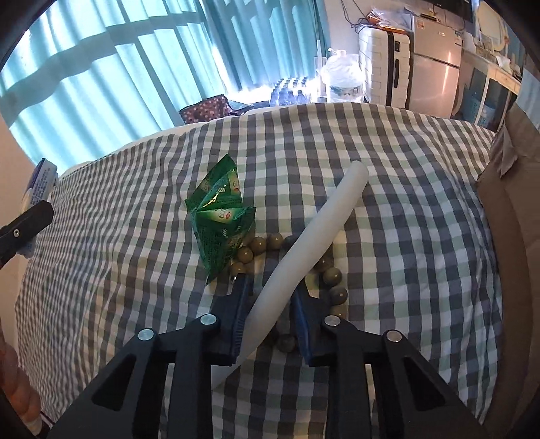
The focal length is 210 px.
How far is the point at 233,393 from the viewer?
0.315 feet

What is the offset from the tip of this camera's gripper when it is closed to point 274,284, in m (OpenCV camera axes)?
(0.001, -0.007, -0.024)

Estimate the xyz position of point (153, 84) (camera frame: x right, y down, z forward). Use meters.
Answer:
(-0.646, -0.785, 0.812)

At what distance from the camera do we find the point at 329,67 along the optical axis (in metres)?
1.01

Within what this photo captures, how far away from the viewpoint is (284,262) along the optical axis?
0.361ft

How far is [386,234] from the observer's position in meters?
0.12

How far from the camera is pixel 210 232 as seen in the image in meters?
0.13

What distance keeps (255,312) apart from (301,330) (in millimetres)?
30

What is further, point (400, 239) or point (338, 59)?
point (338, 59)

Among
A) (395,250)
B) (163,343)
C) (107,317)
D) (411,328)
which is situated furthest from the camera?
(107,317)

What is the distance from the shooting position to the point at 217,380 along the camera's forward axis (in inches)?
3.62

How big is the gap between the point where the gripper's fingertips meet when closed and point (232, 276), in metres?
0.03

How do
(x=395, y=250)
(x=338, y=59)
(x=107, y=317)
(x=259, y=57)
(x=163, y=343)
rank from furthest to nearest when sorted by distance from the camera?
(x=259, y=57) → (x=338, y=59) → (x=107, y=317) → (x=395, y=250) → (x=163, y=343)

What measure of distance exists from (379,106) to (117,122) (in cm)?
99.9

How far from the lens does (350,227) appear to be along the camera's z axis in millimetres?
132

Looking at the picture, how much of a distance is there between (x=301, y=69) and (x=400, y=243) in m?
1.84

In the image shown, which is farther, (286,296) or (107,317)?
(107,317)

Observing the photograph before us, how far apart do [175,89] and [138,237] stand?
4.568ft

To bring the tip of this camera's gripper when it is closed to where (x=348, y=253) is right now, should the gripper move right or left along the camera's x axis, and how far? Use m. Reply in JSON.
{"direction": "right", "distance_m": 0.048}

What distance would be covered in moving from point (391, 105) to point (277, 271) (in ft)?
5.00

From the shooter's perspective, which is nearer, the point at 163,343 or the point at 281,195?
the point at 163,343

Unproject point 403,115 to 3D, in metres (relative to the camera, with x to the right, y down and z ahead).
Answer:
(0.139, -0.116, 0.163)

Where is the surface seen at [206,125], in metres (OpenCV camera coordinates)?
(-0.073, -0.117, 0.212)

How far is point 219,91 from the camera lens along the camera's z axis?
149.0 centimetres

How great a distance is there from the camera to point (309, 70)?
53.67 inches

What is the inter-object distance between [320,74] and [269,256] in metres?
1.50

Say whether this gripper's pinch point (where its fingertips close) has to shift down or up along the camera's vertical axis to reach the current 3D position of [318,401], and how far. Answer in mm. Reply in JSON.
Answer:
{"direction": "down", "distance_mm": 62}
